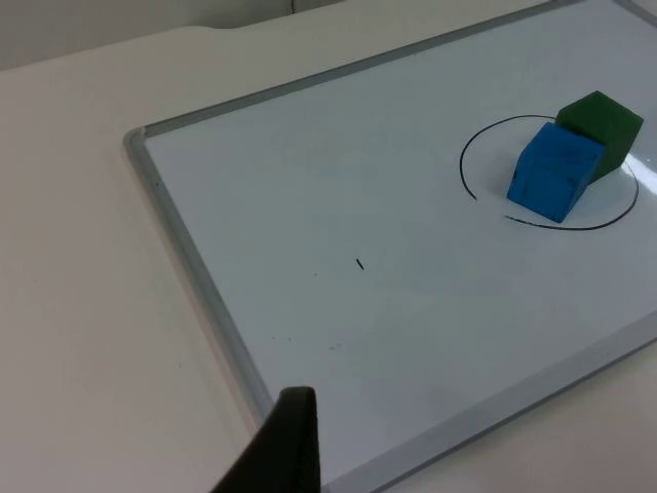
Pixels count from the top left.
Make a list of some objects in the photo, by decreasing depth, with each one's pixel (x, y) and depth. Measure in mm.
- green cube: [596, 117], 513 mm
- whiteboard: [347, 234], 506 mm
- blue cube: [555, 167], 481 mm

